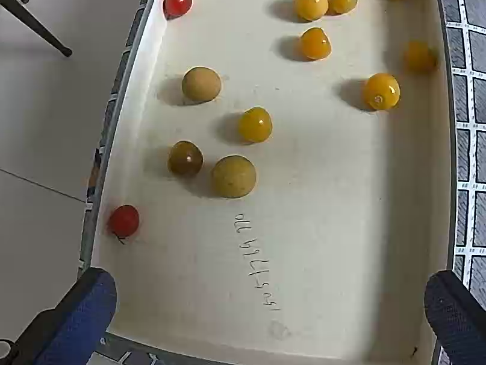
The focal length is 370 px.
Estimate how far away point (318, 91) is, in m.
0.243
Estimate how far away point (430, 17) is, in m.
0.236
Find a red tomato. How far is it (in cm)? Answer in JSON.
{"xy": [177, 3], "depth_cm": 25.8}
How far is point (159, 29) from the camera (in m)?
0.263
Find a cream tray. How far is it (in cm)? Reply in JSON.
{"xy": [144, 36], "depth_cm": 24.3}
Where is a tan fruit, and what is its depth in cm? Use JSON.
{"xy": [200, 84], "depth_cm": 23.1}
